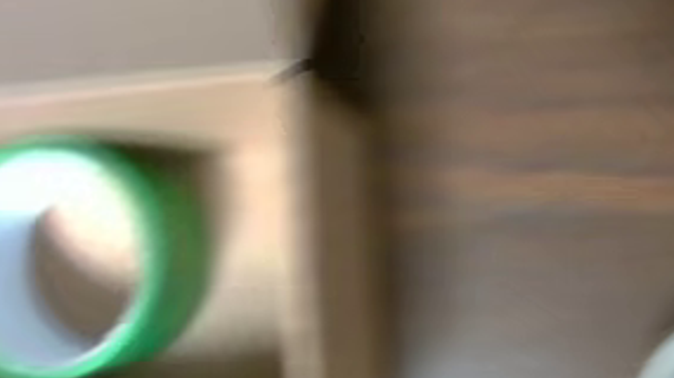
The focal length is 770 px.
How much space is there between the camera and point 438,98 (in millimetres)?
324

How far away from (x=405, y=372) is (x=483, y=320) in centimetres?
3.9

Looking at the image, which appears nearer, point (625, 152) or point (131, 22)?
point (131, 22)

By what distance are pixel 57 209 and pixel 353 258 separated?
0.146 meters

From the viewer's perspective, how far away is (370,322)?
0.305m

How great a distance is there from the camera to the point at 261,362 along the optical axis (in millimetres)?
330

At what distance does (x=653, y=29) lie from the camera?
11.92 inches

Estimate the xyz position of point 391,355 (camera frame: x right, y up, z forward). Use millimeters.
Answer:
(23, -70, 319)

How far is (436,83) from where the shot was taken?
324mm

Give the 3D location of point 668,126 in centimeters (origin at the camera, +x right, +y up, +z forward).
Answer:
(13.5, 2.6, 29.7)

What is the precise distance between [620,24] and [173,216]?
19.7cm

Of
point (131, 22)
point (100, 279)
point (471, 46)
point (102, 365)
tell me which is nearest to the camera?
point (131, 22)

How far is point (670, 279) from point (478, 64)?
0.119m

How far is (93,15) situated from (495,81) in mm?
151

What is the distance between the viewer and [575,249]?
0.303 metres

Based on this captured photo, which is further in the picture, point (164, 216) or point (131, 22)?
point (164, 216)

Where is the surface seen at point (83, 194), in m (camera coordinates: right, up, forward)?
(-0.107, -0.003, 0.359)

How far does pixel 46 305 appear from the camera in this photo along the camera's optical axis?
35.7 centimetres

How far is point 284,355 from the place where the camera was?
327mm

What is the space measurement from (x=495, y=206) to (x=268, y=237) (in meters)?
0.096

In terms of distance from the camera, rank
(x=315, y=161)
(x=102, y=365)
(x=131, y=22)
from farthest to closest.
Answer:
1. (x=102, y=365)
2. (x=131, y=22)
3. (x=315, y=161)

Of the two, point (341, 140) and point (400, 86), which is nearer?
point (341, 140)

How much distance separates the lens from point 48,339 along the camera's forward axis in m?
0.340
